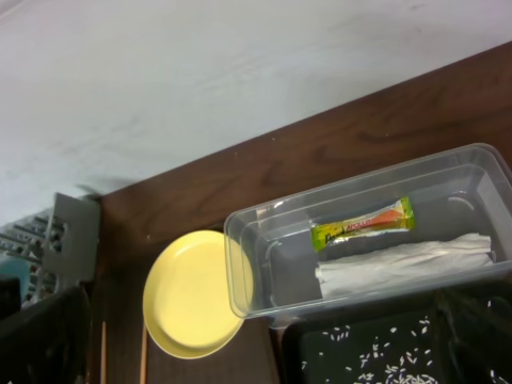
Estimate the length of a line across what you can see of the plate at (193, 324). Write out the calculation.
Real size ≈ 18.3 cm
Edge pixels: (176, 240), (202, 357)
Size in the image = √((202 − 176)² + (357 − 240)²) = 120 px
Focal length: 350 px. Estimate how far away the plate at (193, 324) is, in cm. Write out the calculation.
Depth = focal length × real size ÷ size in the image = 350 × 18.3 ÷ 120 = 53.4 cm
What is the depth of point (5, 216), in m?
0.72
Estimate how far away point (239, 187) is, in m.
0.59
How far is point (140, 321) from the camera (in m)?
0.55
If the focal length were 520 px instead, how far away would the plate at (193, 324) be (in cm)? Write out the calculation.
Depth = focal length × real size ÷ size in the image = 520 × 18.3 ÷ 120 = 79.3 cm
